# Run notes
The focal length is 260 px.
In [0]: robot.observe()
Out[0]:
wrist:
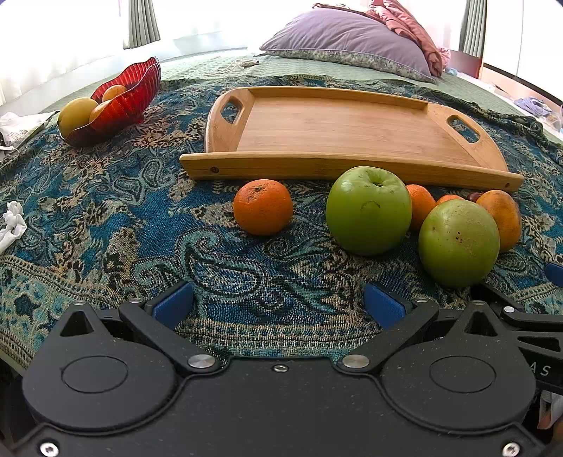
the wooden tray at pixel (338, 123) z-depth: 0.313 m
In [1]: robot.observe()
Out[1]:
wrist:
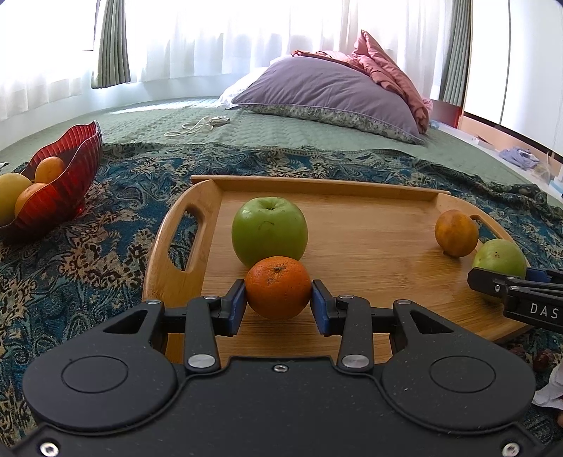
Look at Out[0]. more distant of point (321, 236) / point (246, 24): point (246, 24)
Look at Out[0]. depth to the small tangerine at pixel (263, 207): 0.163 m
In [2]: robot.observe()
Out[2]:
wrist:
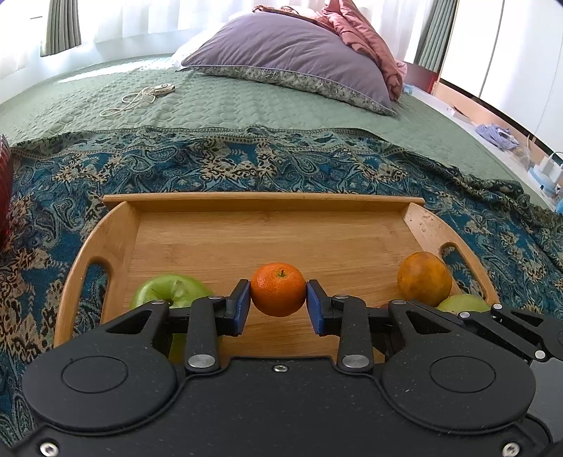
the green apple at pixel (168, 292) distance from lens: 0.127 m
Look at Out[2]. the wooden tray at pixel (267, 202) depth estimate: 0.259 m
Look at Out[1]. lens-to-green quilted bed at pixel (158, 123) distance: 0.721 m
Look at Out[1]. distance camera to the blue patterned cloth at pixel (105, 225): 0.243 m
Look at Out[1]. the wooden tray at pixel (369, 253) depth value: 0.234 m
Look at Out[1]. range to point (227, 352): 0.142 m
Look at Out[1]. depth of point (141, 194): 0.290 m
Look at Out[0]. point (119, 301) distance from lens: 0.123 m
